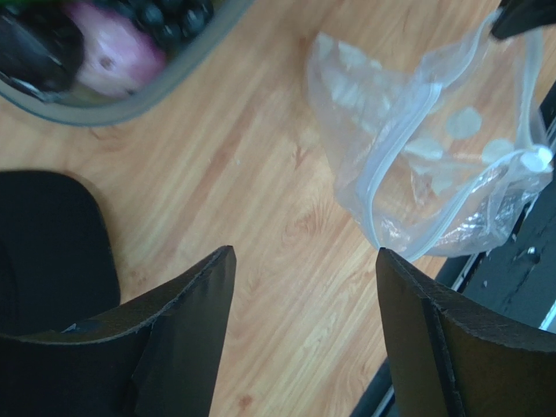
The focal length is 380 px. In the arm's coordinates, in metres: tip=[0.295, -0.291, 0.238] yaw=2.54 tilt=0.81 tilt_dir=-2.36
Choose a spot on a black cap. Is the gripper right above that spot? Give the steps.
Black cap: at (18, 226)
Where the gripper would land: (264, 211)
Offset right in the picture ≈ -0.204 m
Offset up in the picture ≈ -0.008 m
Picture right, in the arm's axes = (cos(yaw), sin(yaw)) = (cos(2.54), sin(2.54)) = (-0.824, 0.566)
Picture up, in the arm's axes = (-sin(yaw), cos(yaw)) = (-0.566, -0.824)
Move = offset right × picture right + offset up × picture up = -0.204 × (-0.824, 0.566) + (-0.008) × (-0.566, -0.824) = (0.173, -0.109) m
Goal = tip + move = (0.295, -0.291) + (0.173, -0.109) = (0.468, -0.400) m
Distance to move = √(0.173² + (-0.109)²) = 0.204 m
Lined up (within 0.02 m)? 0.204 ≥ 0.02, so no
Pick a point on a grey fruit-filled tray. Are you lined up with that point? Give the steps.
Grey fruit-filled tray: at (114, 112)
Where the gripper would land: (264, 211)
Offset right in the picture ≈ -0.112 m
Offset up in the picture ≈ 0.078 m
Picture right, in the arm's axes = (cos(yaw), sin(yaw)) = (cos(2.54), sin(2.54)) = (-0.824, 0.566)
Picture up, in the arm's axes = (-sin(yaw), cos(yaw)) = (-0.566, -0.824)
Move = offset right × picture right + offset up × picture up = -0.112 × (-0.824, 0.566) + 0.078 × (-0.566, -0.824) = (0.048, -0.128) m
Goal = tip + move = (0.295, -0.291) + (0.048, -0.128) = (0.343, -0.419) m
Distance to move = √(0.048² + (-0.128)²) = 0.137 m
Lined up (within 0.02 m)? 0.137 ≥ 0.02, so no
